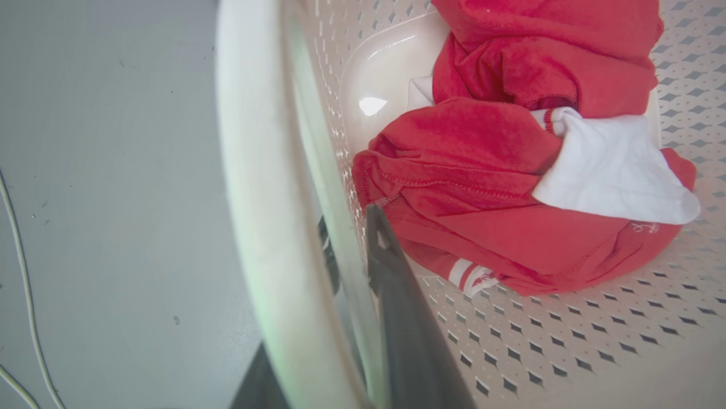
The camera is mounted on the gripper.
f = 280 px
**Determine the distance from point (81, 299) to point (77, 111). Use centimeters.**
30.4 centimeters

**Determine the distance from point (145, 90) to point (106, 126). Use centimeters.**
8.9 centimeters

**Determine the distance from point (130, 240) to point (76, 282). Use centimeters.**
12.8 centimeters

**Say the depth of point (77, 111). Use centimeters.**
41.6 centimeters

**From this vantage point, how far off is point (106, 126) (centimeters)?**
41.5 centimeters

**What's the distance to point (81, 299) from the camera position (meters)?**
0.428 meters

